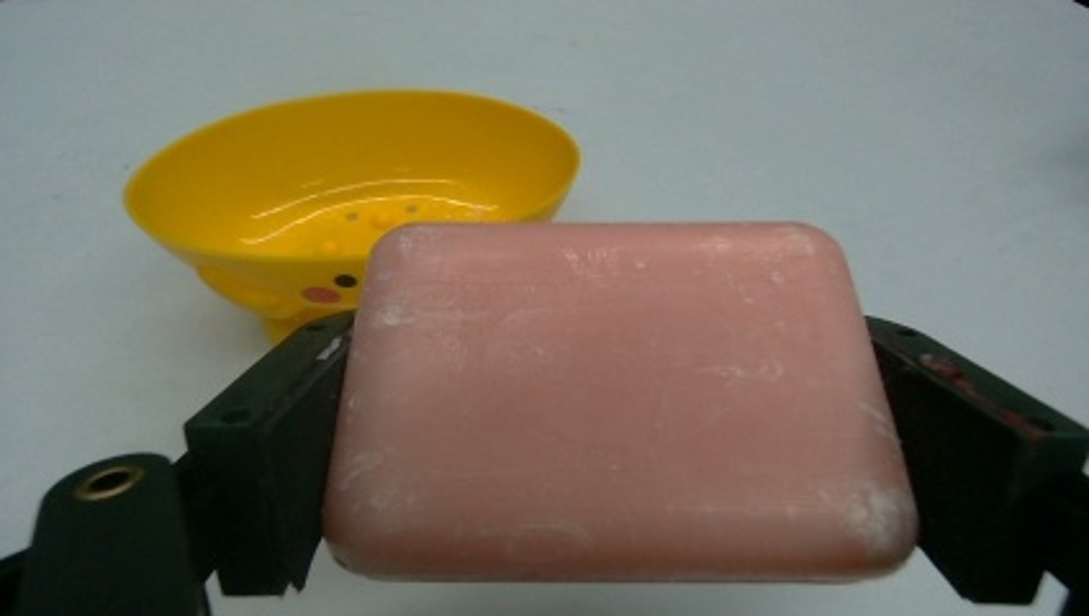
(1) How long is the pink soap bar, as best you can tell? Answer in inches.
Solution: approximately 2.9 in
(2) The bowl or the pink soap bar, farther from camera?
Solution: the bowl
(3) How wide does the hand have to open to take the pink soap bar? Answer in inches.
Solution: approximately 1.9 in
(4) Any idea how far the bowl seen at <270, 198> is from the pink soap bar seen at <617, 419>? Answer in inches.
Solution: approximately 6.3 in
